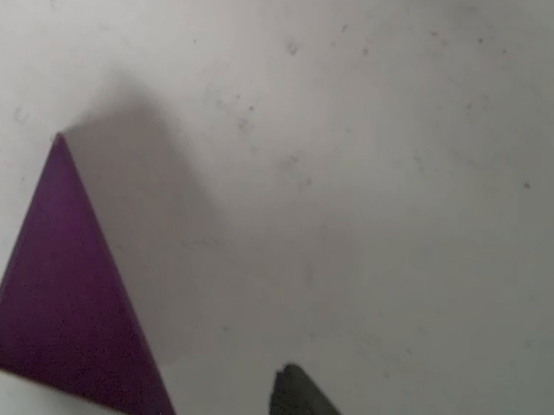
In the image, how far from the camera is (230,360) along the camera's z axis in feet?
0.438

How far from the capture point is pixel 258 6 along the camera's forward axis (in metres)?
0.130

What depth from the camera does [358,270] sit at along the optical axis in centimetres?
14.8

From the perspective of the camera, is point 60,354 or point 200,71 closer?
point 60,354

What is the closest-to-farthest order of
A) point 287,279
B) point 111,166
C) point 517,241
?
1. point 111,166
2. point 287,279
3. point 517,241

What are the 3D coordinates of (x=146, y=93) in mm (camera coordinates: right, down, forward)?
(-32, -26, 118)

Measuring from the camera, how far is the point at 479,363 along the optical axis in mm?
166

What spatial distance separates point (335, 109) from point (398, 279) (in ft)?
0.150

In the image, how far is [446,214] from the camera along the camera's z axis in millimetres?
159

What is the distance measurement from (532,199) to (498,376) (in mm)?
47

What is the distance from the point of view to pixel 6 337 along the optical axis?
8.2 cm

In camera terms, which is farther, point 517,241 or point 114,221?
point 517,241

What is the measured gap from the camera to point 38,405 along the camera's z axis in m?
0.114

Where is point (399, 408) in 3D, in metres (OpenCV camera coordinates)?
(0.028, 0.047, 0.156)

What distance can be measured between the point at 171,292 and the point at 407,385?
0.225ft

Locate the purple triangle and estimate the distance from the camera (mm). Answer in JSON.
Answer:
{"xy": [71, 286], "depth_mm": 87}

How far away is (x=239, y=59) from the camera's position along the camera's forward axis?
0.129 meters

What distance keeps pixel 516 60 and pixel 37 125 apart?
0.450 feet
